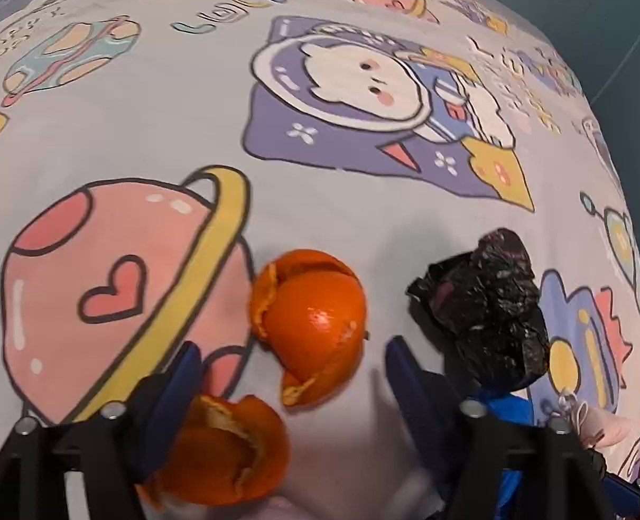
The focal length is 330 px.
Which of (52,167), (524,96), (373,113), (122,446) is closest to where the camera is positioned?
(122,446)

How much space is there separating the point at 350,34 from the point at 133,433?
0.39 m

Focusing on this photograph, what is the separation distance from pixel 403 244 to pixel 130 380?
0.16 meters

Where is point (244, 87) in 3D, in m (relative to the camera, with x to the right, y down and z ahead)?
(-0.056, -0.135, 0.224)

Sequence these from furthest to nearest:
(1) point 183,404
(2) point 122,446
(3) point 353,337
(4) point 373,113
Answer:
(4) point 373,113, (3) point 353,337, (1) point 183,404, (2) point 122,446

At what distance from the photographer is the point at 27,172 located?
0.494ft

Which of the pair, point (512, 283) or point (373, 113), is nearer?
point (512, 283)

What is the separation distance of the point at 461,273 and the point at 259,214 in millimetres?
109

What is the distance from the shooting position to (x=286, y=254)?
0.14 meters

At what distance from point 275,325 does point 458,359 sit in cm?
10.5

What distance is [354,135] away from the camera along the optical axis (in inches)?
8.72

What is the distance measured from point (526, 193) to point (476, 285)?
0.17 m

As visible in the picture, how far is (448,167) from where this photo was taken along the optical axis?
230 mm

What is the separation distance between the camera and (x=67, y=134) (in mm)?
171

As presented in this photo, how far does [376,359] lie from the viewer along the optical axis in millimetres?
152

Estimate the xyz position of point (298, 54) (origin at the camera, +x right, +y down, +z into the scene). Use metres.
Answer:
(-0.016, -0.194, 0.262)

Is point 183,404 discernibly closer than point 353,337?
Yes

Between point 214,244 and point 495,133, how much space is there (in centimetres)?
28.2

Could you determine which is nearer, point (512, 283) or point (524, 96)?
point (512, 283)

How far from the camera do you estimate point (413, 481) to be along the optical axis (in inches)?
4.95

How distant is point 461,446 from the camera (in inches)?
2.58

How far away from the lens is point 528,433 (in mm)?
66

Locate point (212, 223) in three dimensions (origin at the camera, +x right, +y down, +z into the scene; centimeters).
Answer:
(-5.7, -2.0, 16.6)
